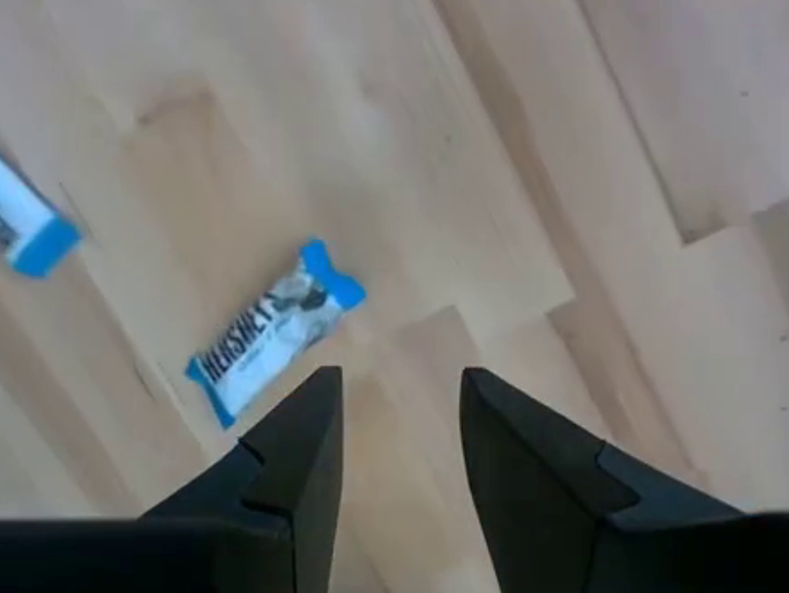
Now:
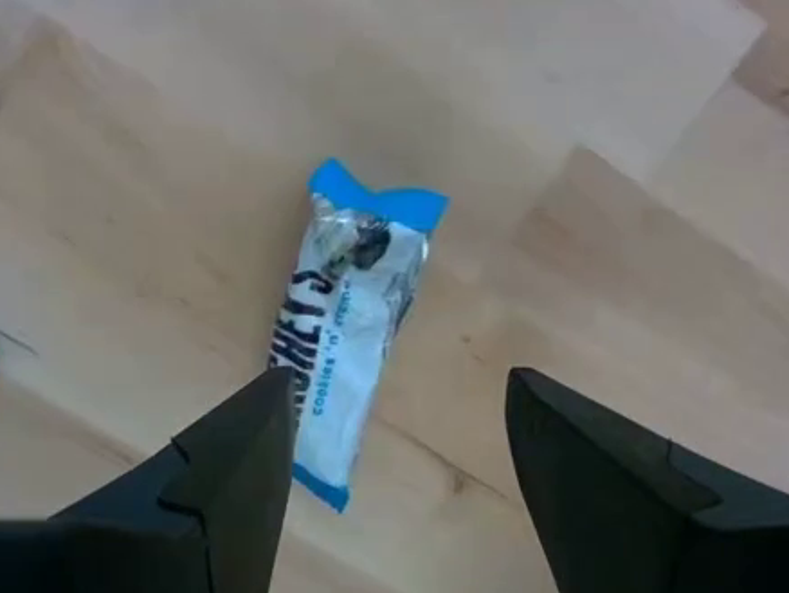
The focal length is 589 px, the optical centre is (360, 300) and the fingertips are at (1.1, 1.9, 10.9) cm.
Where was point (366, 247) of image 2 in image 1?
[311, 300]
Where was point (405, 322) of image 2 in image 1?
[313, 347]
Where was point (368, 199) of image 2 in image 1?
[328, 273]
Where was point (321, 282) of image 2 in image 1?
[278, 304]
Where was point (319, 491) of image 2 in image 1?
[219, 412]
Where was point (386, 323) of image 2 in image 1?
[301, 342]
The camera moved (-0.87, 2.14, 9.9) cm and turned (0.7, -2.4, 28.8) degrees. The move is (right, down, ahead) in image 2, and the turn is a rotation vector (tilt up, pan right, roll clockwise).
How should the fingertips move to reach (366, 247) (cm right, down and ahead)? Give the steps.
Same point in image 1: (311, 300)
Lens distortion: small
With the camera's turn undone = (311, 300) rotated by (-0.7, 2.4, -28.8) degrees = (343, 324)
Disparity in y = 324 - 247 = 77 px
Pixels from centre = 324 - 300 = 24 px
Depth = (focal length * move down - pixels from centre * move ahead) / disparity = (589 * 2.14 - 24 * 9.9) / 77 = (1260.46 - 237.6) / 77 = 1022.86 / 77 = 13.3 cm
Right of the camera = (x - centre x) * depth / focal length = (366 - 360) * 13.3 / 589 = 0.1 cm
Down from the camera = (y - centre y) * depth / focal length = (247 - 300) * 13.3 / 589 = -1.2 cm
From the fingertips = (right, down, depth) - fingertips = (0.1, -1.2, 13.3) - (1.1, 1.9, 10.9) = (-1.0, -3.1, 2.4) cm
Between the fingers? no
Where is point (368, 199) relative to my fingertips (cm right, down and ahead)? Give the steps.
Same point in image 1: (328, 273)
Lens distortion: small
With the camera's turn undone = (328, 273) rotated by (-0.7, 2.4, -28.8) degrees = (344, 293)
Disparity in y = 293 - 199 = 94 px
Pixels from centre = 293 - 300 = -7 px
Depth = (focal length * move down - pixels from centre * move ahead) / disparity = (589 * 2.14 - (-7) * 9.9) / 94 = (1260.46 - (-69.3)) / 94 = 1329.76 / 94 = 14.1 cm
Right of the camera = (x - centre x) * depth / focal length = (368 - 360) * 14.1 / 589 = 0.2 cm
Down from the camera = (y - centre y) * depth / focal length = (199 - 300) * 14.1 / 589 = -2.4 cm
From the fingertips = (right, down, depth) - fingertips = (0.2, -2.4, 14.1) - (1.1, 1.9, 10.9) = (-0.9, -4.3, 3.2) cm
Between the fingers? no
